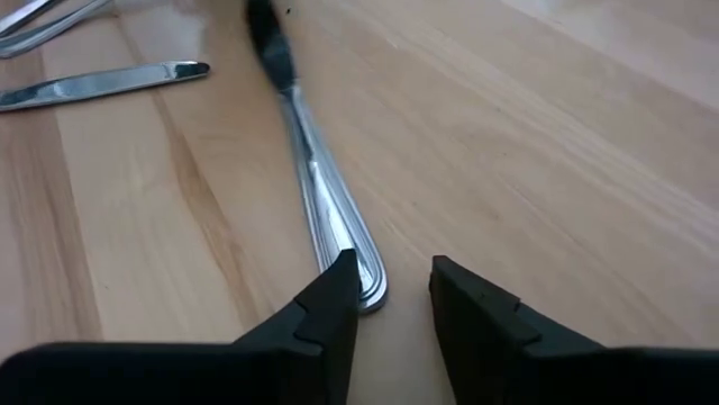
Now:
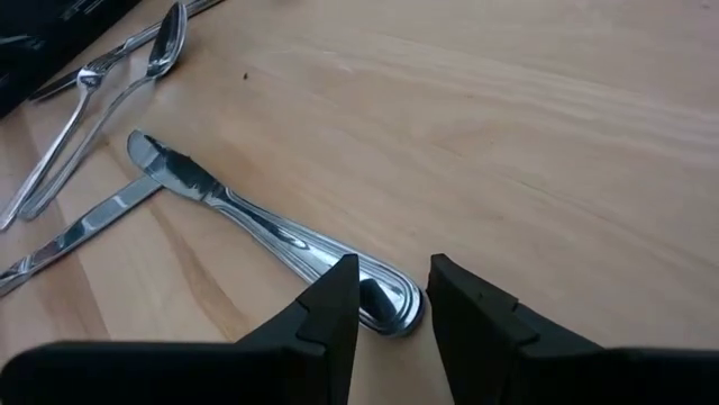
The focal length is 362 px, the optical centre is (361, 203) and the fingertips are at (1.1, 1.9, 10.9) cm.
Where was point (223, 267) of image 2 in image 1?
[222, 175]
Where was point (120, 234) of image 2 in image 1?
[111, 111]
